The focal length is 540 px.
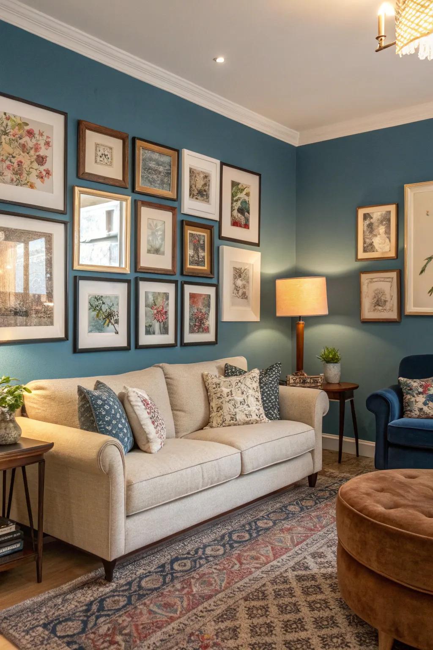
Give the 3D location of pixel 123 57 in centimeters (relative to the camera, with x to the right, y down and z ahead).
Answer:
(-62, -178, 357)

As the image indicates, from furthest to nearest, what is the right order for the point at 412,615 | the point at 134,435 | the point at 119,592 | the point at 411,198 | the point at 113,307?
the point at 411,198
the point at 113,307
the point at 134,435
the point at 119,592
the point at 412,615

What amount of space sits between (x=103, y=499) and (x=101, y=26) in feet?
8.91

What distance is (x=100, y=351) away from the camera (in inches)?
139

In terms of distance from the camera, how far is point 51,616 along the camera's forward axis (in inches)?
84.0

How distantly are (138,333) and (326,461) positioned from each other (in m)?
2.00

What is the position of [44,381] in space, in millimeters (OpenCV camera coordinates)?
(-948, 314, 2967)

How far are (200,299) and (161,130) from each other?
1294 mm

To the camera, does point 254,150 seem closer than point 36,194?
No

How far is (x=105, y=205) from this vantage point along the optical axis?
3.54 metres

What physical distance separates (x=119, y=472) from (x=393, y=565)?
1.17 m

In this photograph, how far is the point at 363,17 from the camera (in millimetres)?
3123

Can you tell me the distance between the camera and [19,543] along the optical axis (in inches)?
95.9

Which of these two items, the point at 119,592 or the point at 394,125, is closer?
the point at 119,592

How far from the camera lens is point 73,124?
3.35 metres

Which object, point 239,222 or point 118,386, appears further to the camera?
point 239,222

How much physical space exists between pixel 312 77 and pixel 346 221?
4.68ft

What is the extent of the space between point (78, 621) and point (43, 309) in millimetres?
1720

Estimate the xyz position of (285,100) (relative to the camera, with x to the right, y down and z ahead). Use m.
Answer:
(0.56, -1.82, 4.37)

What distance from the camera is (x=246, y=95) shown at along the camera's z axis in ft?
14.0

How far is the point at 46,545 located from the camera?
2811 mm

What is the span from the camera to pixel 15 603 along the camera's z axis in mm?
2230

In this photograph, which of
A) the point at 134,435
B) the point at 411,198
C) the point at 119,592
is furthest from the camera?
the point at 411,198
